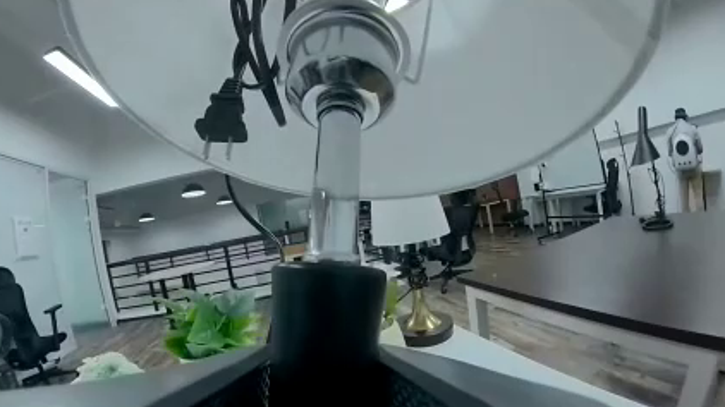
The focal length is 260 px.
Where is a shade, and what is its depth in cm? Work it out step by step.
Location: (397, 222)
Opposite edges: (372, 224), (446, 219)
Size in the image = √((446 − 372)² + (224 − 219)²) = 74 px
Physical size ≈ 13.8 cm
Distance = focal length × physical size / size in the image = 260 × 13.8 / 74 = 48.5 cm
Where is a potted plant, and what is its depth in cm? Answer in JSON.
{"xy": [203, 325], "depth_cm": 35.5}
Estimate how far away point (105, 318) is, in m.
3.015
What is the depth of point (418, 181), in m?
0.160
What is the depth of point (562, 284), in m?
0.530
